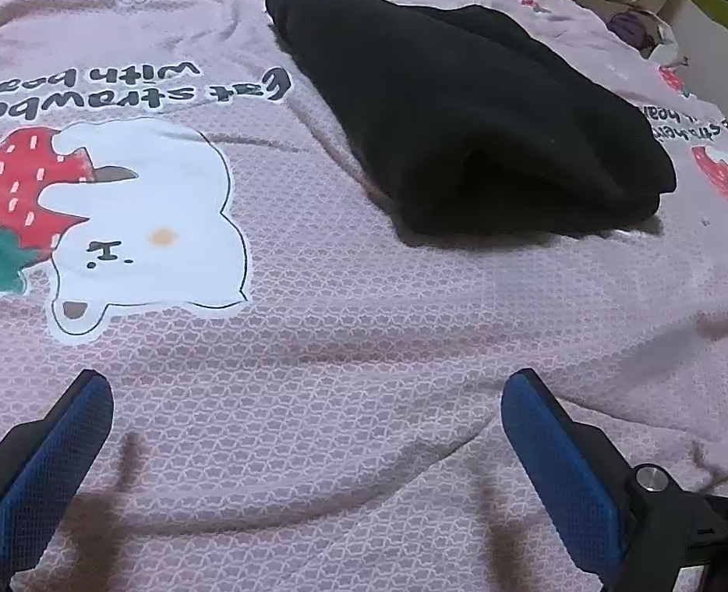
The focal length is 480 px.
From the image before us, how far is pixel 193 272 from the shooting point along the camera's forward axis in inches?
6.79

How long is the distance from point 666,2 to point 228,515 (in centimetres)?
219.4

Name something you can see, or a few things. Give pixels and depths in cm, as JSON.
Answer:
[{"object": "pink strawberry-print bedspread", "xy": [227, 373], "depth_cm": 14.6}, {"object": "black garment", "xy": [461, 100], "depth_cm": 18.4}]

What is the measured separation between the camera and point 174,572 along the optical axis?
0.11 metres

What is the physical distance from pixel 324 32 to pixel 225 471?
9.78 inches

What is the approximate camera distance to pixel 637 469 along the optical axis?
0.07 metres

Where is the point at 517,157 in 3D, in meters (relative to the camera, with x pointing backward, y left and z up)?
(-0.191, -0.066, 0.057)

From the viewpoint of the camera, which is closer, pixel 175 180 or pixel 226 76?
pixel 175 180

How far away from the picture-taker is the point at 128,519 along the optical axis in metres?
0.11

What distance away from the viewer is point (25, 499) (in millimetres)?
61

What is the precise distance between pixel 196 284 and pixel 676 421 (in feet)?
0.72

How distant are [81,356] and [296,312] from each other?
0.247 feet

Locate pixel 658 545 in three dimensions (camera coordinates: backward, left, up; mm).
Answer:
(-56, -46, -39)

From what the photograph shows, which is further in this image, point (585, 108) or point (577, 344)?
point (585, 108)

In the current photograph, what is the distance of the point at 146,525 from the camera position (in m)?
0.11

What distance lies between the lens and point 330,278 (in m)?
0.18

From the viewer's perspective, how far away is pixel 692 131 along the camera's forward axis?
1.450 ft

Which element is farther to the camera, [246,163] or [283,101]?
[283,101]
